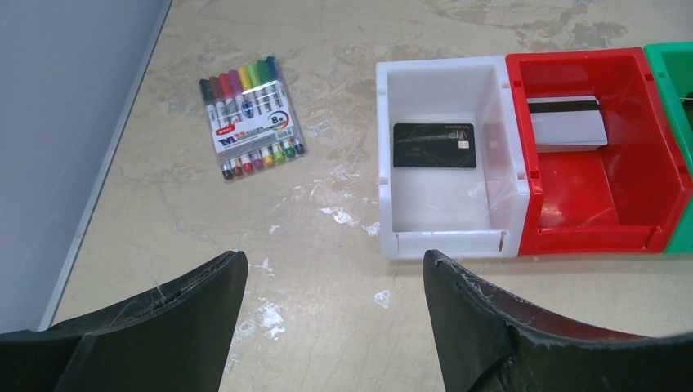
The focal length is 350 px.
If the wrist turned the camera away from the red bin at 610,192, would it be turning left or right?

Left.

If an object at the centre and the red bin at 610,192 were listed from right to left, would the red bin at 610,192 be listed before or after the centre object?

Before.

